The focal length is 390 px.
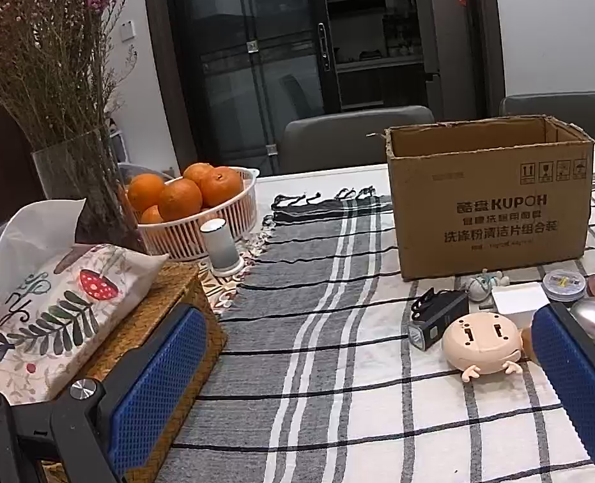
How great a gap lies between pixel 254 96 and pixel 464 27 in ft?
3.462

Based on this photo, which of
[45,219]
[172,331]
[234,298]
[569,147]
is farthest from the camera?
[234,298]

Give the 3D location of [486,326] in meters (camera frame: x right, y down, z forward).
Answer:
(0.161, 0.078, 0.309)

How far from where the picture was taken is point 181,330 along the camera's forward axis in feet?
0.352

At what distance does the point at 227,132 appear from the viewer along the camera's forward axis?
6.261ft

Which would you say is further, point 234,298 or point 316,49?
point 316,49

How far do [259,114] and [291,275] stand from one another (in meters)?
1.468

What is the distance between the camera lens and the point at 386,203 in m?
0.655

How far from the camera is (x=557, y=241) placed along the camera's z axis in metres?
0.381

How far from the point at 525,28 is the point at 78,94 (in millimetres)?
1617

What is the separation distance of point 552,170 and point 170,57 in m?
1.833

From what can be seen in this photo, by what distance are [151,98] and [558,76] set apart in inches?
75.53

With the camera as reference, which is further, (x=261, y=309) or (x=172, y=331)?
(x=261, y=309)

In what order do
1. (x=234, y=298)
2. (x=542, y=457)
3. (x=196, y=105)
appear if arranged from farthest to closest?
(x=196, y=105), (x=234, y=298), (x=542, y=457)

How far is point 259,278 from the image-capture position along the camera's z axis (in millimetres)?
522

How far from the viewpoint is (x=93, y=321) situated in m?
0.286

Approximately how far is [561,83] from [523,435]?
1.657 meters

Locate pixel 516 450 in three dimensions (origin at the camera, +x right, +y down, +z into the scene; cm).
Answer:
(15.1, 16.1, 22.8)

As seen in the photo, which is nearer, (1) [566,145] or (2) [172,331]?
(2) [172,331]

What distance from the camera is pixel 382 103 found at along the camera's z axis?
133.11 inches

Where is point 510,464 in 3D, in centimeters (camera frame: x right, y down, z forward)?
(14.2, 16.8, 22.0)

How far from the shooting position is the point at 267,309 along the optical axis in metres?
0.466

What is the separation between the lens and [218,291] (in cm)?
52.6
